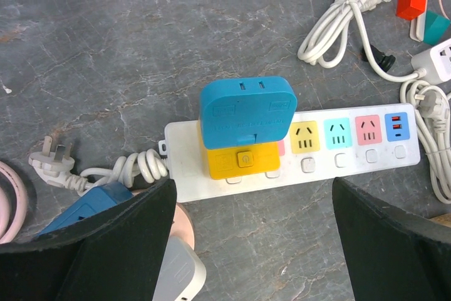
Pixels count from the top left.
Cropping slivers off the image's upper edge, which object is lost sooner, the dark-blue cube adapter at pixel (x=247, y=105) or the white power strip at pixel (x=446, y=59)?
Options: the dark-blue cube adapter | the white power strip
the white power strip
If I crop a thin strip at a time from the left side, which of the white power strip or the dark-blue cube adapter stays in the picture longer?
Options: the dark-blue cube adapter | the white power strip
the white power strip
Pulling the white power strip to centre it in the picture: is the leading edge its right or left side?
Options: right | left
left
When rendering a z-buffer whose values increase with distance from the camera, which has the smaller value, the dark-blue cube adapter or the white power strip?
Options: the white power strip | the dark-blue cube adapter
the dark-blue cube adapter
